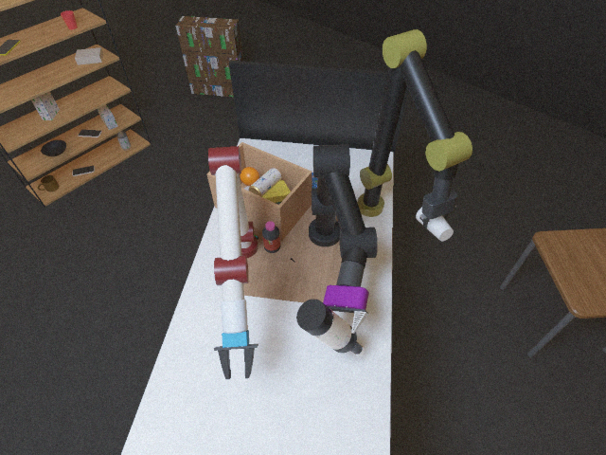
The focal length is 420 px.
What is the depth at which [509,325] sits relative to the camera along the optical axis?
215.5 cm

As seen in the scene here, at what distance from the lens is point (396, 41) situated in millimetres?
1020

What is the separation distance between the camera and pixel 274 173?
4.791 ft

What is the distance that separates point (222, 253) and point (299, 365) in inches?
16.63

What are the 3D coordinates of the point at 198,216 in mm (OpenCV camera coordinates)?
(-658, -68, 2634)

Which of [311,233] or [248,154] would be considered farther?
[248,154]

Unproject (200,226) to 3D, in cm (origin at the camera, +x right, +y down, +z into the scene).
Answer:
(-63.4, -0.9, 258.5)

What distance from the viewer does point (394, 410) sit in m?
1.89

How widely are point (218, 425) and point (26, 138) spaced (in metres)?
2.17

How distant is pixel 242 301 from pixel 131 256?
1704 millimetres

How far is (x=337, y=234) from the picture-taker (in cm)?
143.4

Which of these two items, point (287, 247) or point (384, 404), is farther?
point (287, 247)

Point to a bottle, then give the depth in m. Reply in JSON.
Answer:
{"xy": [271, 238], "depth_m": 1.366}

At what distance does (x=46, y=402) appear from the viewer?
75.66 inches

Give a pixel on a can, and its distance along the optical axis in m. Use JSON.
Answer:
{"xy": [265, 182], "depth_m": 1.424}

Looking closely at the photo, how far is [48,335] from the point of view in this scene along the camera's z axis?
213.2 cm

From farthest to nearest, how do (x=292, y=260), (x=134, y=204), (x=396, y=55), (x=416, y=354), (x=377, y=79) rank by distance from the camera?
(x=134, y=204), (x=416, y=354), (x=377, y=79), (x=292, y=260), (x=396, y=55)

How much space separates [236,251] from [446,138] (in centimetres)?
57.5

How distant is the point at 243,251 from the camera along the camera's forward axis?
1390 millimetres
